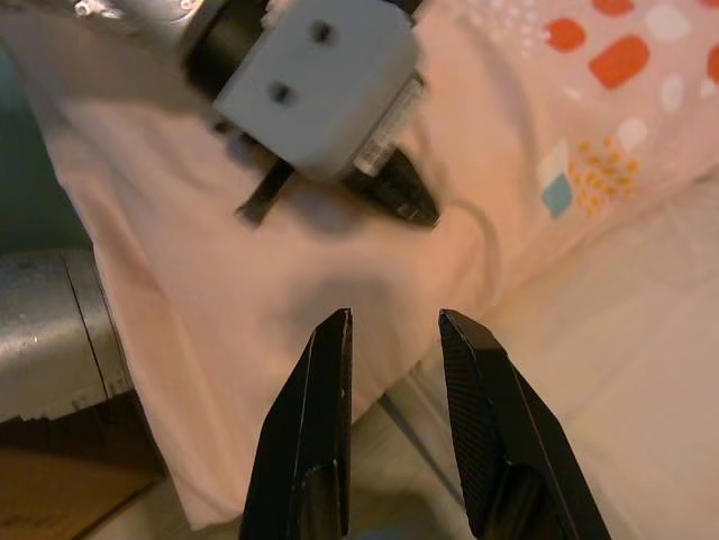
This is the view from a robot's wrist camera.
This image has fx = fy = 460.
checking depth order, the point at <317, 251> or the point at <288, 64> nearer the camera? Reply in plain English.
Between the point at <317, 251> and the point at <288, 64>, the one closer to the camera is the point at <288, 64>.
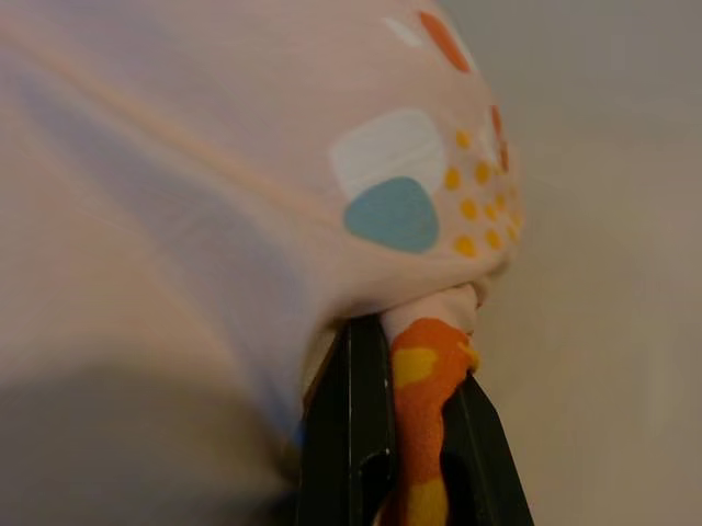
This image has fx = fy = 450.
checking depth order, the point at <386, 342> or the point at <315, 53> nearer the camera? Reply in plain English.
Between the point at <386, 342> and the point at <315, 53>, the one closer to the camera is the point at <386, 342>.
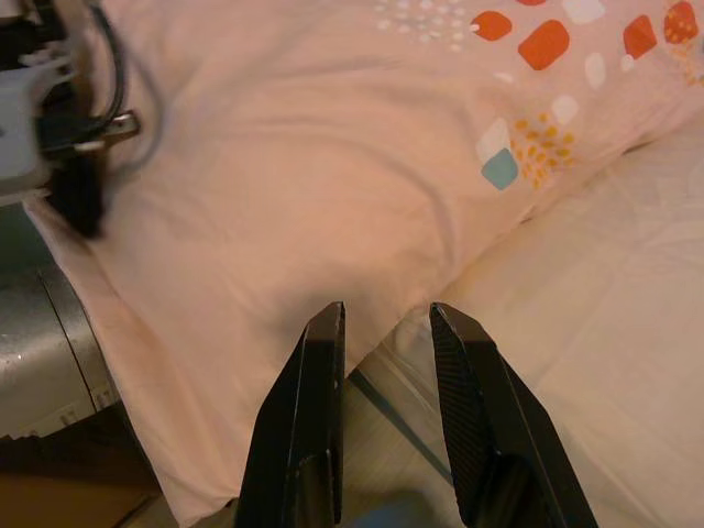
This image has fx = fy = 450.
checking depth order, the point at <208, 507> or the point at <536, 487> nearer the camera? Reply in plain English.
Between the point at <208, 507> and the point at <536, 487>, the one closer to the camera is the point at <536, 487>.
